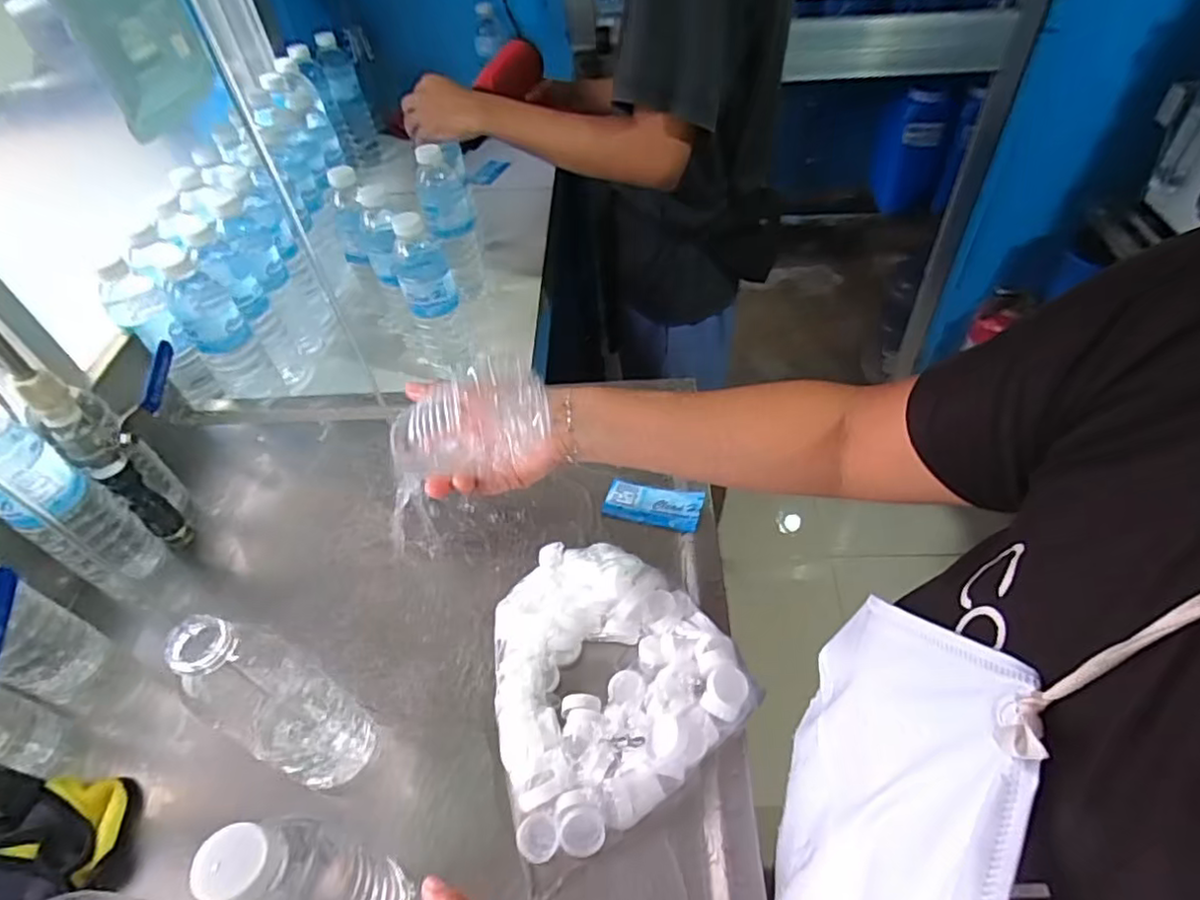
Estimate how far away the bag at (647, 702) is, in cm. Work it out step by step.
Endpoints: (593, 544), (591, 857)
Actual size ≈ 25.6 cm
Size in the image = √((593 − 591)² + (857 − 544)²) = 313 px
Focal length ≈ 640 px
Distance from the camera = focal length × actual size / size in the image = 640 × 25.6 / 313 = 52.3 cm
